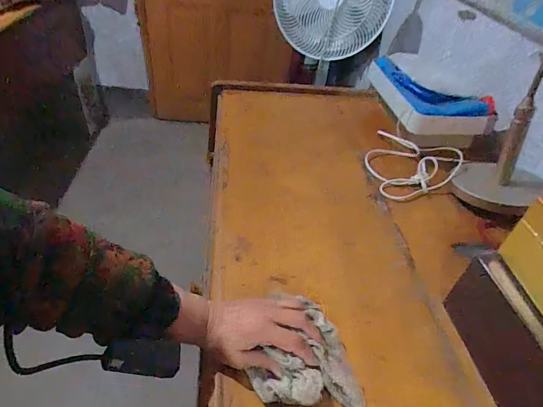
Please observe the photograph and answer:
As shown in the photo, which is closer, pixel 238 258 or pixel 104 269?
pixel 104 269

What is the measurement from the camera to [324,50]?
1292mm

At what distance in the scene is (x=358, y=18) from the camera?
47.95 inches

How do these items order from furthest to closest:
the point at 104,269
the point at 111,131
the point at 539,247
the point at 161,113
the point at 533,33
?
1. the point at 161,113
2. the point at 111,131
3. the point at 533,33
4. the point at 539,247
5. the point at 104,269

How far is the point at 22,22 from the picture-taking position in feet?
4.44

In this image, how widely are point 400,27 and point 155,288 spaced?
1474mm

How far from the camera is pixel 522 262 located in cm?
42.2

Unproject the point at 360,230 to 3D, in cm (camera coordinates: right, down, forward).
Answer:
(15.4, 4.7, 62.5)

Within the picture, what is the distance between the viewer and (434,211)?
669mm

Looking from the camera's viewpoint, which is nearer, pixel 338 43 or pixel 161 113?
pixel 338 43

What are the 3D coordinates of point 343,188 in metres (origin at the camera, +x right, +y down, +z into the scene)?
(0.136, -0.028, 0.686)

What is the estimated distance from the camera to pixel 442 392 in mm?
435

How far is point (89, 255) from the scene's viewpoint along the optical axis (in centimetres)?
32.6

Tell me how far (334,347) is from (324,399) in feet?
0.21

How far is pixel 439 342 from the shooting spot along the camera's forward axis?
1.613 feet

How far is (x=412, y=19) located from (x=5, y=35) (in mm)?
1562

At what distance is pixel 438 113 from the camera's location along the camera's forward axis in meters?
0.77

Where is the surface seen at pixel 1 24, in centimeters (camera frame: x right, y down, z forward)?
(-100.1, -66.5, 134.0)

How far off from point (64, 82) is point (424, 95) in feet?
4.89

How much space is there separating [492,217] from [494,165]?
0.15m

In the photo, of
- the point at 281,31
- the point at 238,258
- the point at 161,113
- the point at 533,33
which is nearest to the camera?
the point at 238,258

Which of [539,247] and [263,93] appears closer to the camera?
[539,247]

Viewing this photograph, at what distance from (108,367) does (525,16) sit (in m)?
1.07
